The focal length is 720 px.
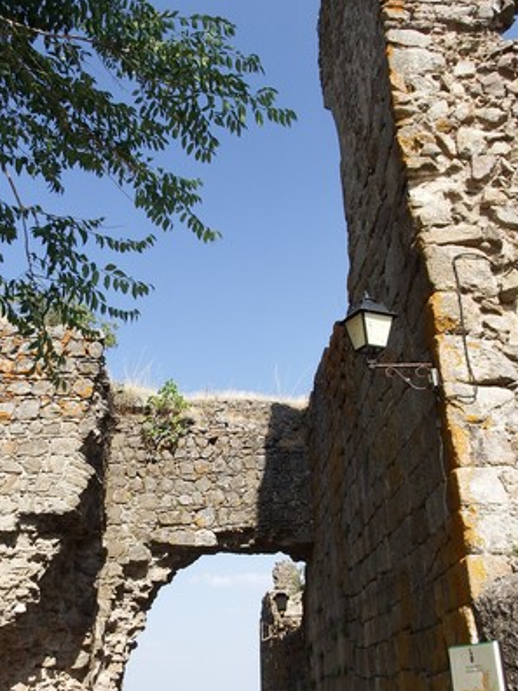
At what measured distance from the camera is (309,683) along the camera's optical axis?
342 inches

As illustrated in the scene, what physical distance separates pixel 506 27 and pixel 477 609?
314cm

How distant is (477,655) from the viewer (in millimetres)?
2590

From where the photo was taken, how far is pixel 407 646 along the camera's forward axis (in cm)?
382

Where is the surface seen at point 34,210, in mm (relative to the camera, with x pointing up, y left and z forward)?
(865, 1431, 4611)

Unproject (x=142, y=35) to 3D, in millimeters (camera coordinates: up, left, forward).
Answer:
(1973, 744, 4502)

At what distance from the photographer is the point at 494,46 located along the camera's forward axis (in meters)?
3.84

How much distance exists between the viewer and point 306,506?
9.31 m

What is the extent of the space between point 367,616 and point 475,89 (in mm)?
3527

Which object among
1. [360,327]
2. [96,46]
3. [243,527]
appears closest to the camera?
[360,327]

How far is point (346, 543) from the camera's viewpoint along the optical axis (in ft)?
20.3

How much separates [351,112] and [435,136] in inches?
73.0

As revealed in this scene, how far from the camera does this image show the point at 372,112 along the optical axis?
453 cm

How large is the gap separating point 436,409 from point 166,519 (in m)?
6.57

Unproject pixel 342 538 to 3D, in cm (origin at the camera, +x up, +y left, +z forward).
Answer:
(-168, -74, 639)

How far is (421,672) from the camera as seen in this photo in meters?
3.52

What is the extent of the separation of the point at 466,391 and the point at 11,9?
3.69 metres

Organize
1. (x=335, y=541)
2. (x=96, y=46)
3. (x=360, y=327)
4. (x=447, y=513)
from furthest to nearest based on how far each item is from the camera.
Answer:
(x=335, y=541) → (x=96, y=46) → (x=360, y=327) → (x=447, y=513)

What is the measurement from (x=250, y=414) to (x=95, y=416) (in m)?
2.63

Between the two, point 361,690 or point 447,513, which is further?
point 361,690

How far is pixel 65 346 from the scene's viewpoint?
26.1 ft

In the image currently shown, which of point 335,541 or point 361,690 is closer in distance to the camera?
point 361,690
